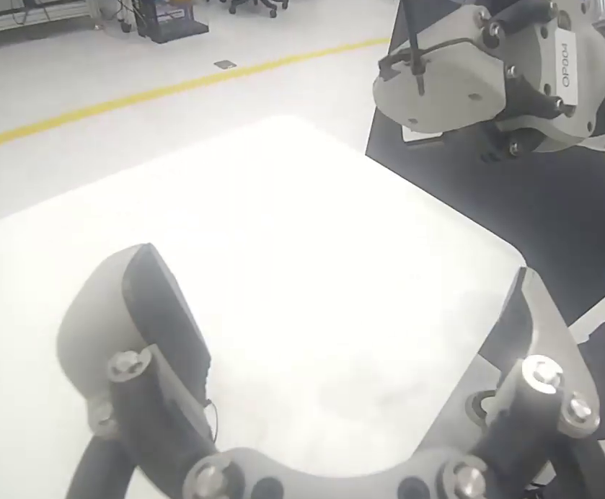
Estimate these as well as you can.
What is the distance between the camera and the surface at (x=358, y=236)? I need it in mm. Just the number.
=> 539
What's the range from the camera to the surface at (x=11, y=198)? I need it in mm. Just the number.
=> 1506
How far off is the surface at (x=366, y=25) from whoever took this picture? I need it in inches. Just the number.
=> 139.2
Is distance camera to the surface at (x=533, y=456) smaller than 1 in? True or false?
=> False
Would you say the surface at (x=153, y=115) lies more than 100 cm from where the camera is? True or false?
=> True
